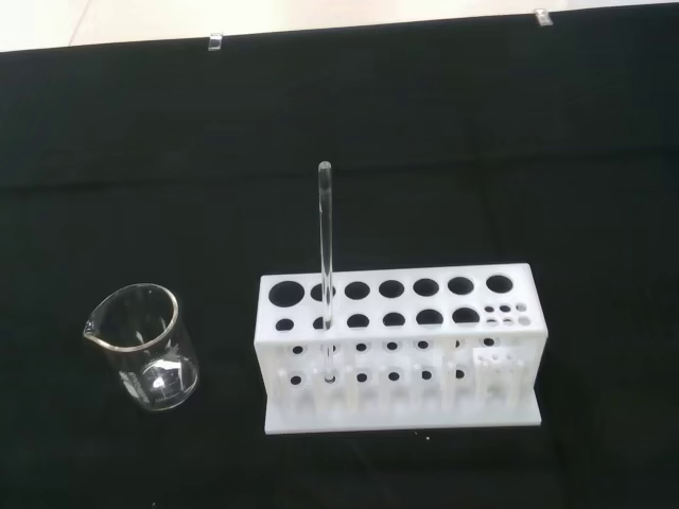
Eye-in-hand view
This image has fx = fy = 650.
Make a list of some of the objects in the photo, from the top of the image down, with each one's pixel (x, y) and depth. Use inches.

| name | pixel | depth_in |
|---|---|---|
| glass stirring rod | [325, 170] | 15.7 |
| clear glass beaker | [140, 329] | 22.3 |
| white plastic test tube rack | [463, 346] | 20.2 |

